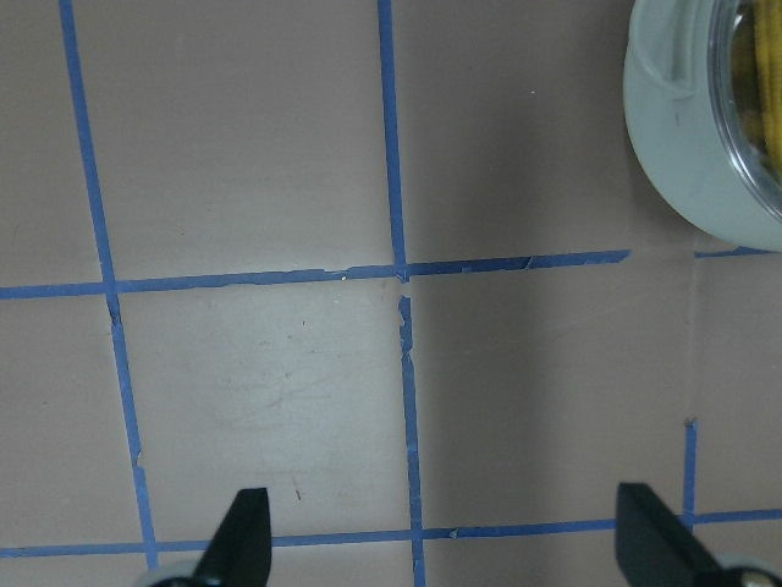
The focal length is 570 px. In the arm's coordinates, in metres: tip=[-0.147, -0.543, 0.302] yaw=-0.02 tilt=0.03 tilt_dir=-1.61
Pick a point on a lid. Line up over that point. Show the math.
Lid: pixel (745, 49)
Going straight down, the gripper lands at: (412, 311)
Gap right in the picture ≈ 0.218 m
Gap up in the picture ≈ 0.180 m
Picture right, in the arm's axes = (cos(yaw), sin(yaw)) = (cos(-0.02), sin(-0.02)) = (1.000, -0.020)
Picture up, in the arm's axes = (-sin(yaw), cos(yaw)) = (0.020, 1.000)
Move = gap right × picture right + gap up × picture up = 0.218 × (1.000, -0.020) + 0.180 × (0.020, 1.000) = (0.222, 0.176) m
Goal = tip + move = (-0.147, -0.543) + (0.222, 0.176) = (0.075, -0.367) m
Length of the move = √(0.222² + 0.176²) = 0.283 m
Lined up already (within 0.02 m)? 0.283 ≥ 0.02, so no
